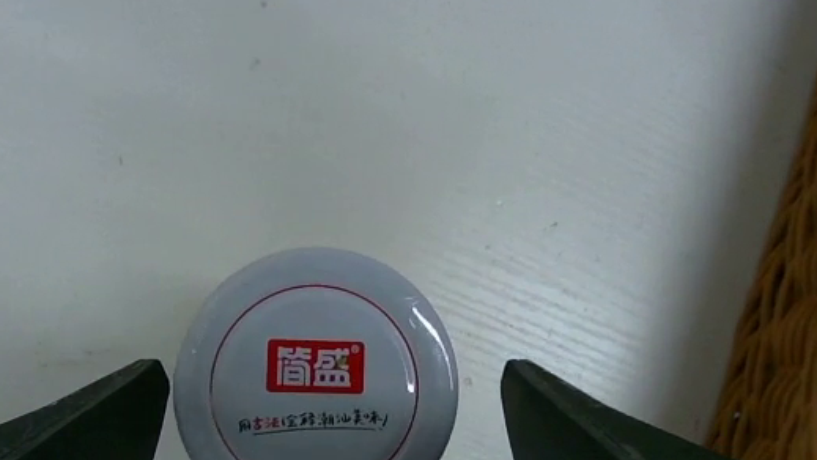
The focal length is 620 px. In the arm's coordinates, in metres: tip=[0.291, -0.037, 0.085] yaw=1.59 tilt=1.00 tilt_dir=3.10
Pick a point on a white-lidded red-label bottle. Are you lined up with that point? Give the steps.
White-lidded red-label bottle: pixel (315, 388)
Going straight down, the gripper lands at: (331, 374)
Gap right in the picture ≈ -0.004 m
Gap up in the picture ≈ -0.003 m
Picture right, in the arm's axes = (cos(yaw), sin(yaw)) = (cos(1.59), sin(1.59)) = (-0.019, 1.000)
Picture up, in the arm's axes = (-sin(yaw), cos(yaw)) = (-1.000, -0.019)
Move = gap right × picture right + gap up × picture up = -0.004 × (-0.019, 1.000) + (-0.003) × (-1.000, -0.019) = (0.003, -0.004) m
Goal = tip + move = (0.291, -0.037) + (0.003, -0.004) = (0.294, -0.041) m
Distance to move = √(0.003² + (-0.004)²) = 0.005 m
Lined up (within 0.02 m)? 0.005 < 0.02, so yes
